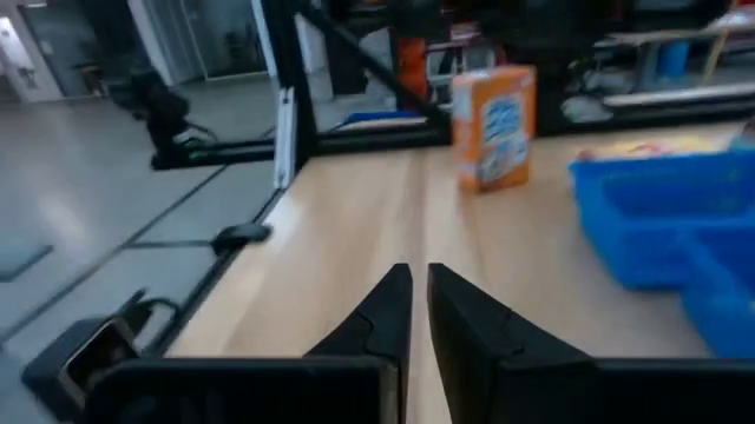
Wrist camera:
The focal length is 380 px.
What does the yellow-orange box measure across? Around 8.9 cm
From the image, estimate how long the yellow-orange box really is. Around 12.5 cm
What's the depth to the yellow-orange box? Around 37.7 cm
